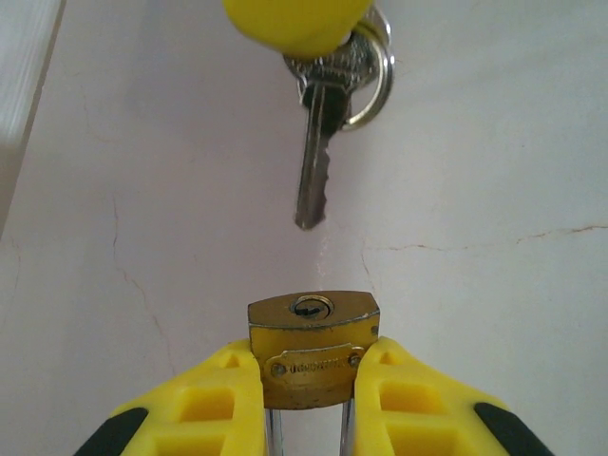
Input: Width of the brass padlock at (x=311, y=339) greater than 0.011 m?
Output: Yes.
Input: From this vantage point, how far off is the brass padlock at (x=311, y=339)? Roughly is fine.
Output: 8 cm.
